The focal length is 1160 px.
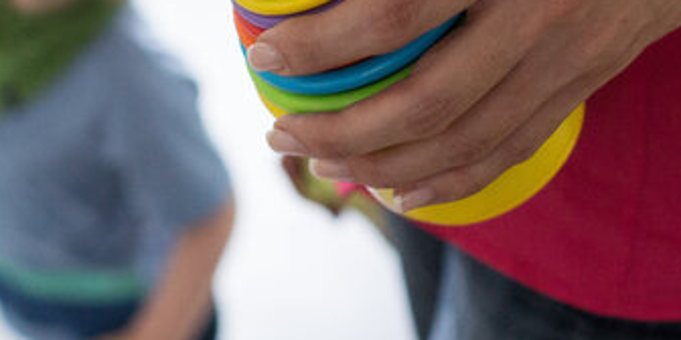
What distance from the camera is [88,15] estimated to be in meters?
1.10

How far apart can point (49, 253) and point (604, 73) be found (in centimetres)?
82

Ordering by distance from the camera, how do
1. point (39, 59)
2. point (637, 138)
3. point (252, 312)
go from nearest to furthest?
point (637, 138) → point (39, 59) → point (252, 312)

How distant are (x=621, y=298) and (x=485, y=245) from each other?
83 millimetres

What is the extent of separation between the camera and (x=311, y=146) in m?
0.49

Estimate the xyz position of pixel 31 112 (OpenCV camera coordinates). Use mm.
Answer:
(-299, -56, 1115)

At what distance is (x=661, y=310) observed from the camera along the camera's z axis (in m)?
0.66

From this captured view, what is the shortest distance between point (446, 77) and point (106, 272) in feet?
2.73

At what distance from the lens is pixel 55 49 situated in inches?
43.0

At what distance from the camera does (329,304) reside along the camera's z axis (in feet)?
6.09

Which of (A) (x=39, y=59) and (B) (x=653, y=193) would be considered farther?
(A) (x=39, y=59)

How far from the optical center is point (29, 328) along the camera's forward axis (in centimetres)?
128

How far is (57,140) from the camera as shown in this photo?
1.11 m

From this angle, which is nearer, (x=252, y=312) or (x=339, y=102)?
(x=339, y=102)

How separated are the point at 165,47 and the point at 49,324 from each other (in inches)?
14.0

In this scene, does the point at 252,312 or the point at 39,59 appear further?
the point at 252,312

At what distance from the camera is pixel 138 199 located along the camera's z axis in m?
1.12

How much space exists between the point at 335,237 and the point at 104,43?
0.95m

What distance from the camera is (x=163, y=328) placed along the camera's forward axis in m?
1.08

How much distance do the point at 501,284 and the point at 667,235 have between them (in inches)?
4.5

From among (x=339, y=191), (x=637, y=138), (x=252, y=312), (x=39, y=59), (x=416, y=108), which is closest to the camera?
(x=416, y=108)

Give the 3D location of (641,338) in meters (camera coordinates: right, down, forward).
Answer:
(0.17, 0.10, 0.68)

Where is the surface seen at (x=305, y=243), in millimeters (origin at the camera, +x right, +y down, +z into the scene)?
(-60, 123, 1967)
